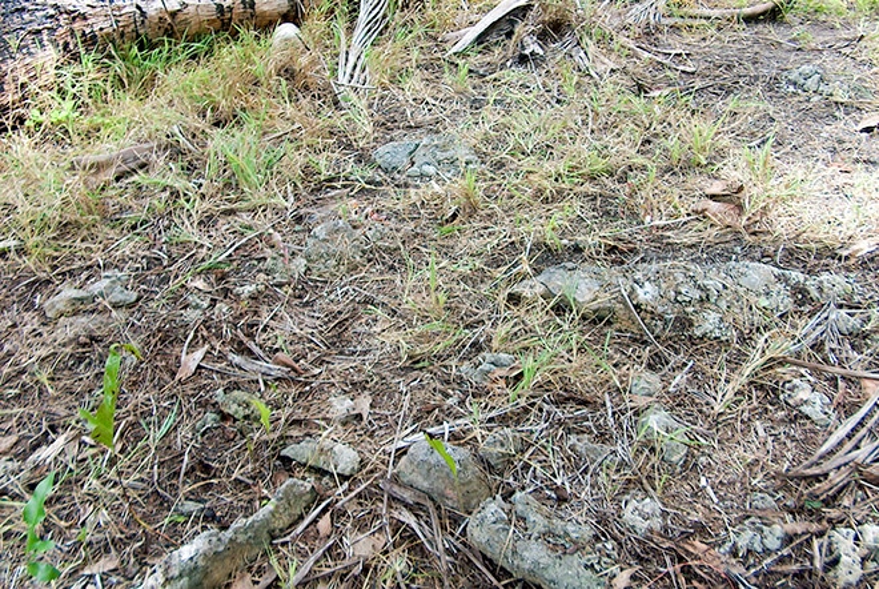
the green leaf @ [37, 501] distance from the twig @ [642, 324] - 123 cm.
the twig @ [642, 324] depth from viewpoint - 179 cm.
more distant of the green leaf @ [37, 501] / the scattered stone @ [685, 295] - The scattered stone.
